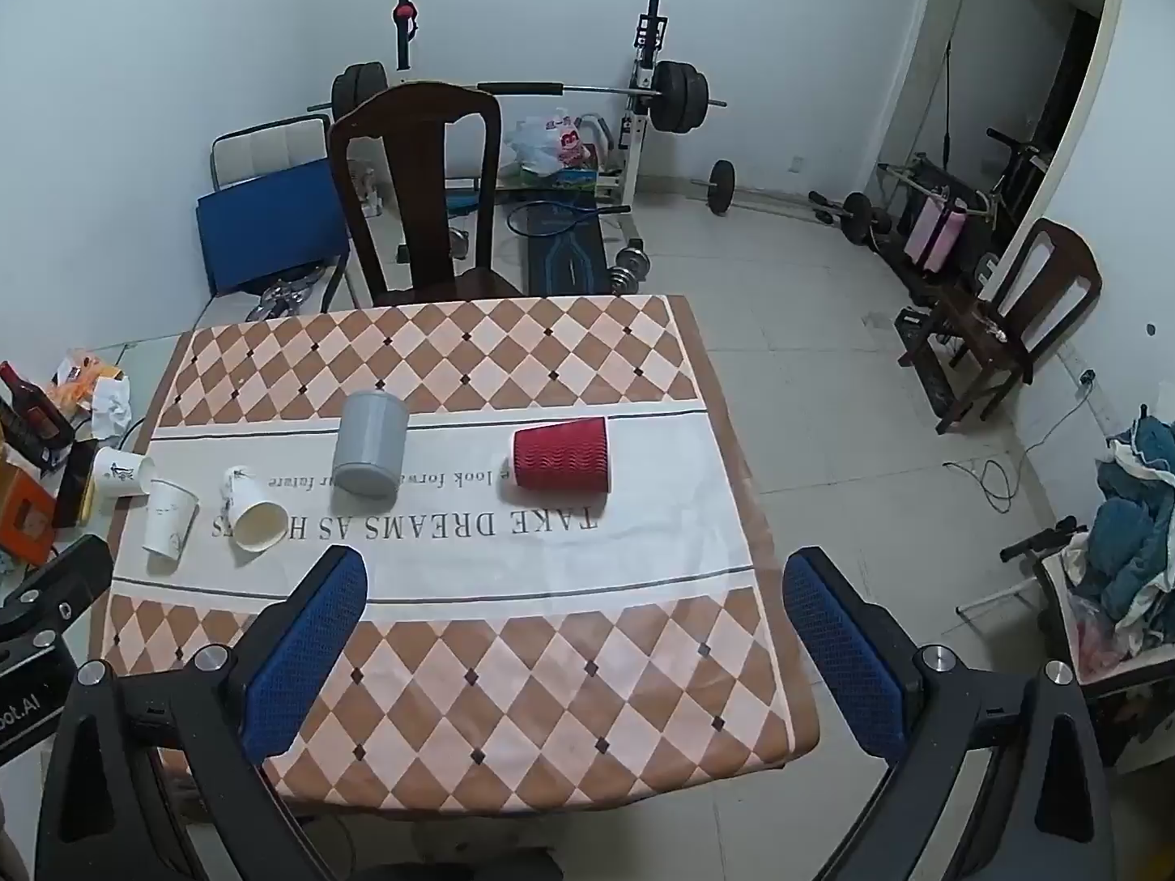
Pretend the robot grabs the red ribbed paper cup @ (562, 456) and brings it to the grey ribbed mug. Does the gripper carry it left or right in the frame?
Answer: Left.
Judging by the photo, is the red ribbed paper cup @ (562, 456) more to the left or more to the right than the white paper cup @ (254, 512)?
Answer: Right.
Is the red ribbed paper cup @ (562, 456) under 66 millimetres across? (Y/N)
Answer: N.
